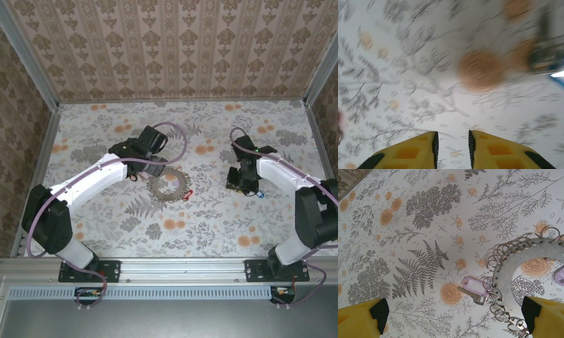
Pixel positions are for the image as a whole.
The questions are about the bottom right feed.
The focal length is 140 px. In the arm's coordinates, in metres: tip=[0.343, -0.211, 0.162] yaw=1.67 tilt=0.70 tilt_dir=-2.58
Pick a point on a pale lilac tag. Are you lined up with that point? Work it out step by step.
Pale lilac tag: pixel (476, 287)
Where the gripper would land if it went straight down: (485, 287)
Error right in the picture ≈ -0.014 m
Error up in the picture ≈ 0.000 m
Picture right, in the arm's axes = (cos(yaw), sin(yaw)) = (cos(1.67), sin(1.67)) = (-0.099, 0.995)
Picture up, in the arm's axes = (-sin(yaw), cos(yaw)) = (-0.995, -0.099)
Move = error right × picture right + error up × picture up = -0.014 × (-0.099, 0.995) + 0.000 × (-0.995, -0.099) = (0.001, -0.014) m
New position = tip + move = (0.343, -0.211) + (0.001, -0.014) = (0.344, -0.225) m
Distance to move = √(0.001² + (-0.014)²) = 0.014 m
Lined up (within 0.02 m)? 0.014 < 0.02, so yes
